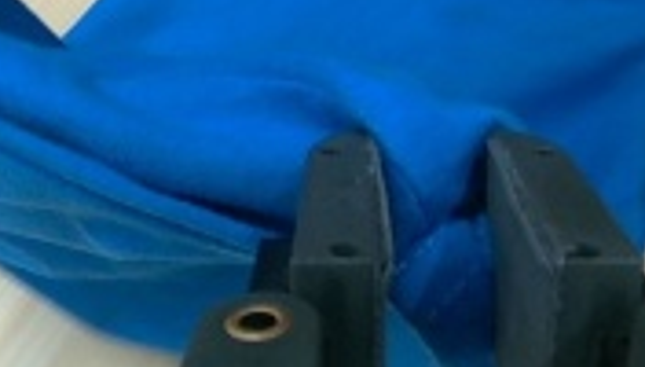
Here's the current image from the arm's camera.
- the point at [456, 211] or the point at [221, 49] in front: The point at [456, 211]
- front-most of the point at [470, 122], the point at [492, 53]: The point at [470, 122]
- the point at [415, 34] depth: 26.9 cm
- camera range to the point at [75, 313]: 21.9 cm
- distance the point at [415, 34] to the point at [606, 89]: 6.6 cm
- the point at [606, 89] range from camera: 24.5 cm
